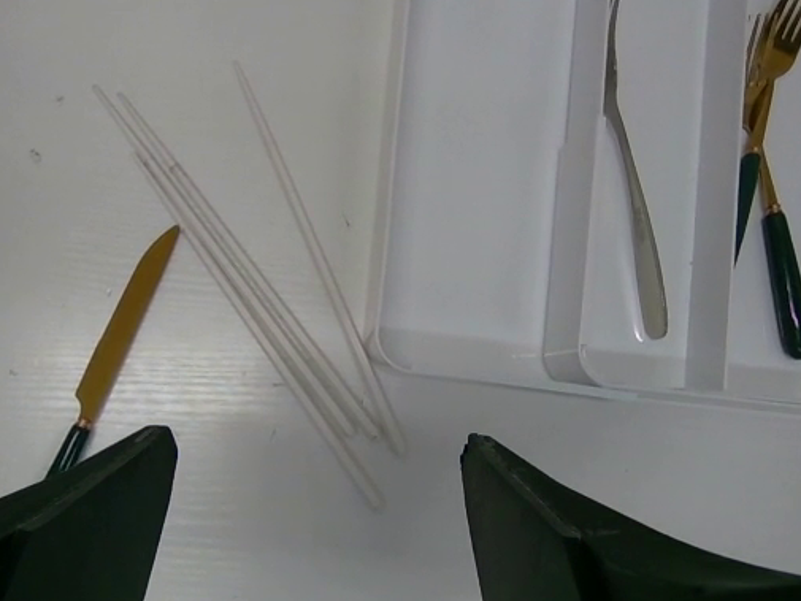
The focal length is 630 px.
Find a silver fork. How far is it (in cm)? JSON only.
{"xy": [633, 197], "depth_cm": 34.6}
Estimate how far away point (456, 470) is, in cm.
34.1
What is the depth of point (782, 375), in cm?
35.2
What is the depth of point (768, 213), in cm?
35.0
